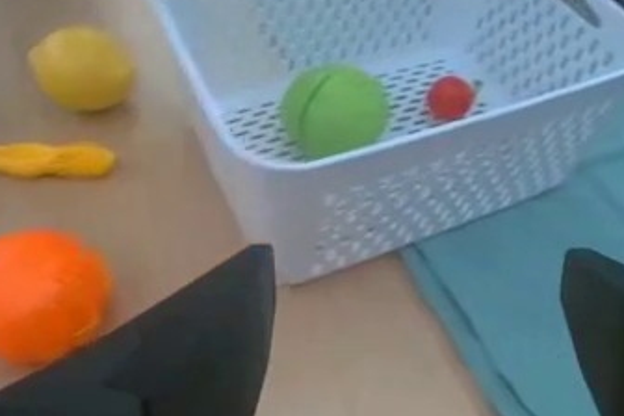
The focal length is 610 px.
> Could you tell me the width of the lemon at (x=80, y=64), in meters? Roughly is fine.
0.04 meters.
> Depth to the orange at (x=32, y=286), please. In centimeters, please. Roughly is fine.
21 centimeters.
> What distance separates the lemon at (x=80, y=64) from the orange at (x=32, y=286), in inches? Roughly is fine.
5 inches.
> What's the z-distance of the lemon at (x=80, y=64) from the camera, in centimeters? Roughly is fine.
30 centimeters.
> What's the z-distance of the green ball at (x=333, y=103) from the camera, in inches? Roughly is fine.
11 inches.
